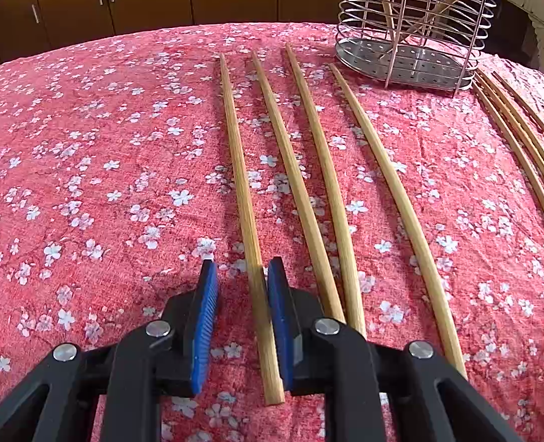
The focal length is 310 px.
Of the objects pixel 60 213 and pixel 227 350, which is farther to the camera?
pixel 60 213

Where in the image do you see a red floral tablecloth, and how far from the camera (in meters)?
(44, 192), 0.151 meters

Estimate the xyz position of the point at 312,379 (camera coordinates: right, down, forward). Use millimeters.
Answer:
(10, 37, 65)

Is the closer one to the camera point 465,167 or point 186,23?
point 465,167

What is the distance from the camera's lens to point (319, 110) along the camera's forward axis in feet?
0.672

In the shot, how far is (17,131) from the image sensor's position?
7.35 inches

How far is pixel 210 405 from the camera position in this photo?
98mm

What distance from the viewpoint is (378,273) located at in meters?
0.134

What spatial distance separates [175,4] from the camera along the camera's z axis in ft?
3.399

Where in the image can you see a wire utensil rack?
(415, 17)

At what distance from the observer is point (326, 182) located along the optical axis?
159 mm

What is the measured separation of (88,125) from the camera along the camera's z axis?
189mm

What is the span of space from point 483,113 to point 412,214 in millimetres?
171

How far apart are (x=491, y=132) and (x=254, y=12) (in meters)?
1.256

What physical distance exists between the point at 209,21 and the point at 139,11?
32.2 cm

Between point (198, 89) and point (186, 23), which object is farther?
point (186, 23)

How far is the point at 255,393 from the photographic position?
0.102 m

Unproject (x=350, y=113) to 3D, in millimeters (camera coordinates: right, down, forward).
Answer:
(56, -74, 203)

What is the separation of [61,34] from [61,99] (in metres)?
1.370
